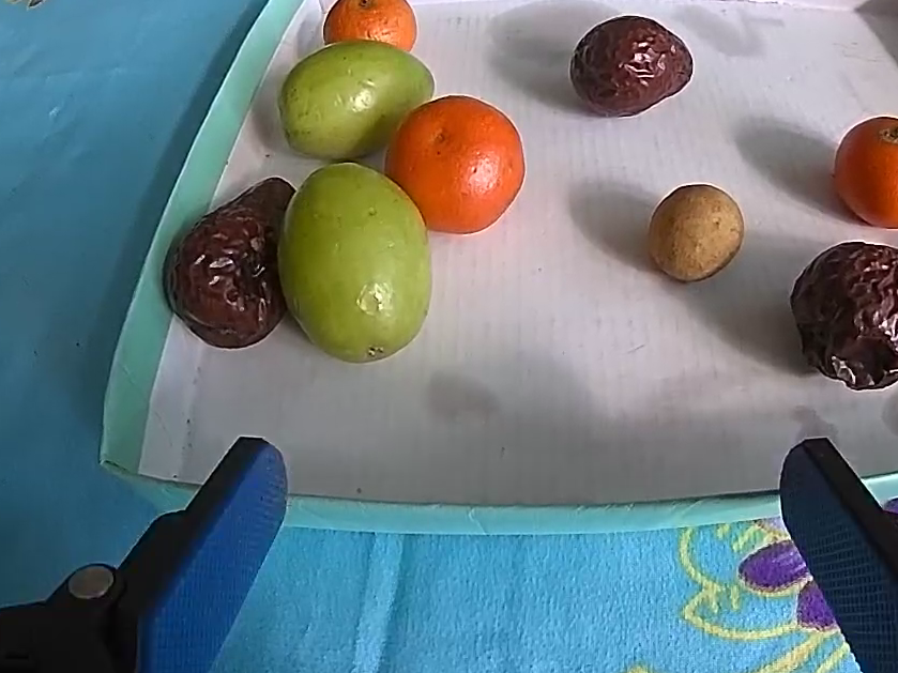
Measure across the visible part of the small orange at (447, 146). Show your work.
True size ~ 3.6 cm
Edge pixels: (417, 109), (501, 214)
Apparent size = sqrt((501 - 417)**2 + (214 - 109)**2) = 134 px
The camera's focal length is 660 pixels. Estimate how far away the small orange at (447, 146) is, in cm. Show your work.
Distance from the camera = focal length * true size / apparent size = 660 * 3.6 / 134 = 17.7 cm
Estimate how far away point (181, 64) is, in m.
0.248
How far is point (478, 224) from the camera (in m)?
0.174
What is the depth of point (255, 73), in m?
0.211
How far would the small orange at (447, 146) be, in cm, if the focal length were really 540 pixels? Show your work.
Distance from the camera = focal length * true size / apparent size = 540 * 3.6 / 134 = 14.5 cm
